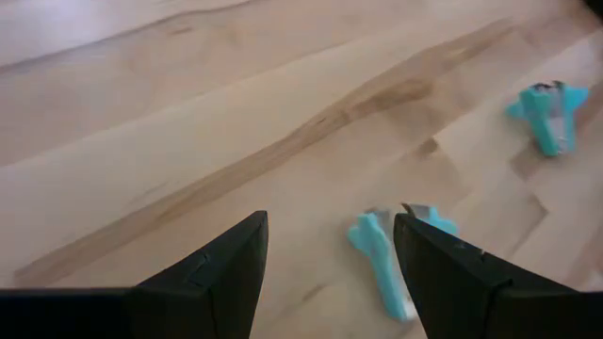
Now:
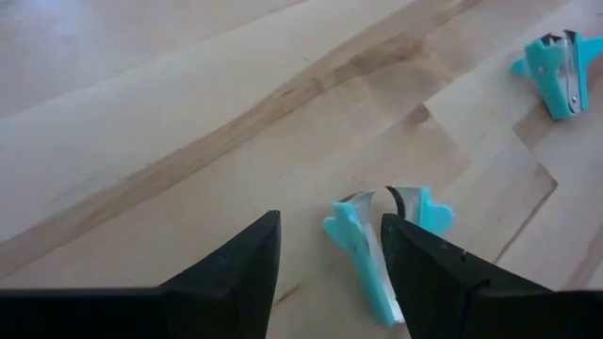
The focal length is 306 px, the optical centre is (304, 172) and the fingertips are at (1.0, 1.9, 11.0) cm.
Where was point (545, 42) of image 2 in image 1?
[537, 90]
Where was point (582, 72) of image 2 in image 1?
[569, 117]
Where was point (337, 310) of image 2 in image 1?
[355, 307]
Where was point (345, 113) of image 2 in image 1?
[367, 141]
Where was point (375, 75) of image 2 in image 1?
[393, 111]
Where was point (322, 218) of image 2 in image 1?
[347, 228]
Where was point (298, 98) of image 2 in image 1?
[329, 126]
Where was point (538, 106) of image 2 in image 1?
[531, 144]
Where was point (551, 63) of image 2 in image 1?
[542, 108]
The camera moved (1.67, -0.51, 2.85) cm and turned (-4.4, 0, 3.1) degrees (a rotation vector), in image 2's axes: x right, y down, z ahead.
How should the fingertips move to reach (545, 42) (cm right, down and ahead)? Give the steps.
Match in image 1: (537, 90)
Lens distortion: small
With the camera's turn undone = (537, 90) rotated by (4.4, 0, -3.1) degrees = (537, 51)
Shift in y = 51 - 42 = 9 px, too small to triangulate
Depth by eye ≈ 19.2 cm
Right of the camera ≈ 15.4 cm
Down from the camera ≈ -8.3 cm
From the fingertips = (right, down, depth) - fingertips = (15.4, -8.3, 19.2) - (1.0, 1.9, 11.0) = (14.4, -10.2, 8.2) cm
Would closing now pinch that exact spot? no
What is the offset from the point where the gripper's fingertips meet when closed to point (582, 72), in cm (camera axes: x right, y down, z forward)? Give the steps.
Match in image 1: (569, 117)
Lens distortion: small
With the camera's turn undone = (569, 117) rotated by (4.4, 0, -3.1) degrees = (570, 78)
Shift in x = 570 - 582 = -12 px
Pixels from centre = 570 - 304 = 266 px
Depth = (focal length · move right - pixels from centre · move ahead) / shift = (306 · 1.67 - 266 · 2.85) / (-12) = (511.02 - 758.1) / (-12) = -247.08 / (-12) = 20.6 cm
Right of the camera ≈ 19.0 cm
Down from the camera ≈ -6.9 cm
From the fingertips = (right, down, depth) - fingertips = (19.0, -6.9, 20.6) - (1.0, 1.9, 11.0) = (18.0, -8.8, 9.6) cm
Would closing now pinch that exact spot? no
